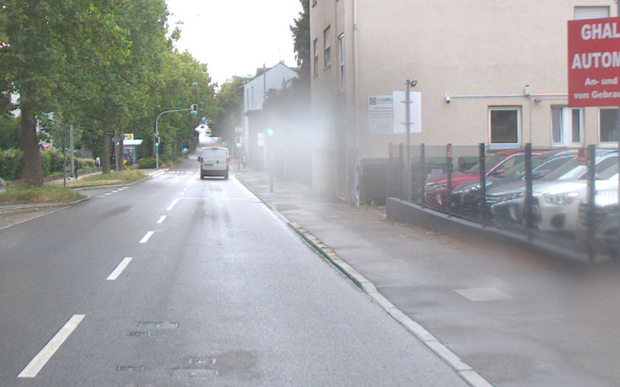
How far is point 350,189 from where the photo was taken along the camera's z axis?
33.4 m

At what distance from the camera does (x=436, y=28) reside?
33.4 metres

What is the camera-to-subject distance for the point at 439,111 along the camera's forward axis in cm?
3353

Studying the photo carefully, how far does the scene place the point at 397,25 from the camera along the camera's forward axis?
33247mm

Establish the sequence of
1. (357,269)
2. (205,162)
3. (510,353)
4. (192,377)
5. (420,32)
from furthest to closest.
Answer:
(205,162) > (420,32) > (357,269) > (510,353) > (192,377)

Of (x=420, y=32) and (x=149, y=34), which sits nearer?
(x=420, y=32)

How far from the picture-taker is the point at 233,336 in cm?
907

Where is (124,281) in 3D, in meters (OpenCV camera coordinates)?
(-2.41, 1.09, 13.17)

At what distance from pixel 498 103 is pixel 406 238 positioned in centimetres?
1595

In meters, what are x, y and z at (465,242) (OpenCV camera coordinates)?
(2.63, 0.79, 17.53)

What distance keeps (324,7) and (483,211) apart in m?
23.4

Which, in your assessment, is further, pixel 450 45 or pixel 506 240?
pixel 450 45

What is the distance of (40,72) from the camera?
33097 millimetres

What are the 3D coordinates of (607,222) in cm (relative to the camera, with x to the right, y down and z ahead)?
(381, 35, 1342)

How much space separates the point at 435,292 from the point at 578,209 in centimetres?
214

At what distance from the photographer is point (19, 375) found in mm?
7211

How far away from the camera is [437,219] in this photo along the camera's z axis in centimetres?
2044

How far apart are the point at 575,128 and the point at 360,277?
74.7 ft

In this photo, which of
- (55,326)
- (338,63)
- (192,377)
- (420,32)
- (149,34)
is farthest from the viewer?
(149,34)

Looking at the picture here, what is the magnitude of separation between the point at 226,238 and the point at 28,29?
1531cm

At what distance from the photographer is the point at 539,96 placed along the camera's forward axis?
1330 inches

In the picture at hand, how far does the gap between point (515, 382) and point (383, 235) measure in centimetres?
1226

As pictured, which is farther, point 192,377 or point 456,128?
point 456,128
